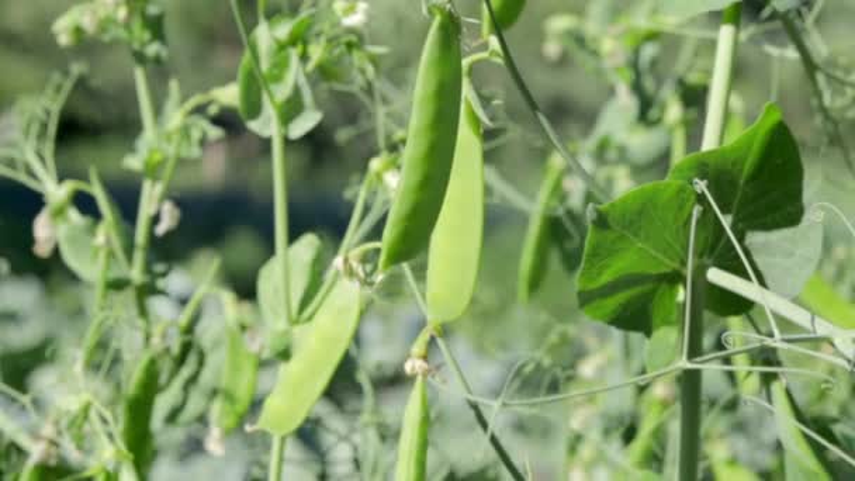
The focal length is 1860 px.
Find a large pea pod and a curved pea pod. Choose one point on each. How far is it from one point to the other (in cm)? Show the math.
Large pea pod: pixel (460, 225), depth ≈ 56.2 cm
Curved pea pod: pixel (428, 142), depth ≈ 53.5 cm
Offset in the image plane ≈ 2.6 cm
Depth offset = 56.2 - 53.5 = 2.7 cm
Total distance = sqrt(offset in the image plane^2 + depth offset^2) = sqrt(2.6^2 + 2.7^2) = 3.7 cm
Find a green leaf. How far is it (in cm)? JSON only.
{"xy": [663, 228], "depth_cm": 58.8}
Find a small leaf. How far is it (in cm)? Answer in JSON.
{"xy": [296, 277], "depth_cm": 67.6}
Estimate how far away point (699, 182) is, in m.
0.571
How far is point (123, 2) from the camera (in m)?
0.752
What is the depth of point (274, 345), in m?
0.657
